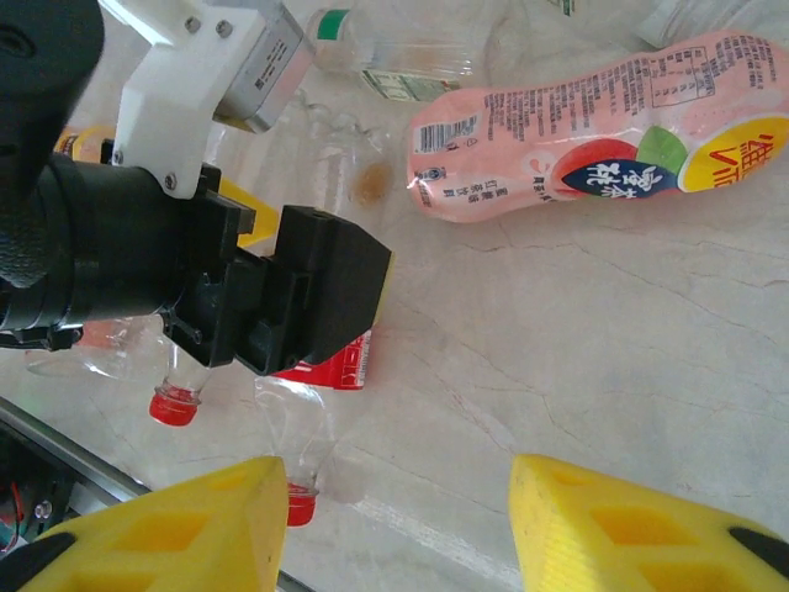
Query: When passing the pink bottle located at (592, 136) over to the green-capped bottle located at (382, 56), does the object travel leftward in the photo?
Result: Yes
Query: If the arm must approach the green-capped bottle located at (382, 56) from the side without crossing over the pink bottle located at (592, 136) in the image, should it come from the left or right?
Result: Left
